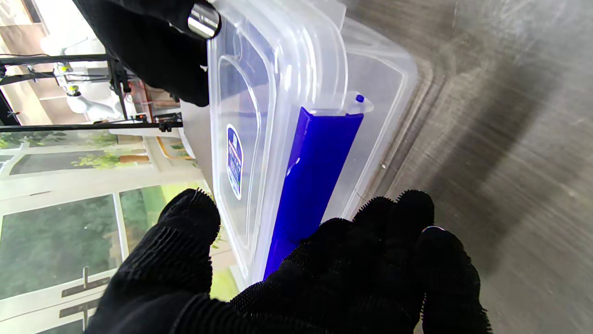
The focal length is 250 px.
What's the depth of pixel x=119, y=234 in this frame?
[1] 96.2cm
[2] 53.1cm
2
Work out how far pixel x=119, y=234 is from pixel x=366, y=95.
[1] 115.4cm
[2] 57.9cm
2
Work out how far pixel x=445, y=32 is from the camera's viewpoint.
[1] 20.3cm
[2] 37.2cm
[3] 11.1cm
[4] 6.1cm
3
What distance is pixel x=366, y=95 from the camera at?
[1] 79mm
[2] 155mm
2
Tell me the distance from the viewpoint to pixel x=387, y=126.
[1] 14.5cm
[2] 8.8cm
1
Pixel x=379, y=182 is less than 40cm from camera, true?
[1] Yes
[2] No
1
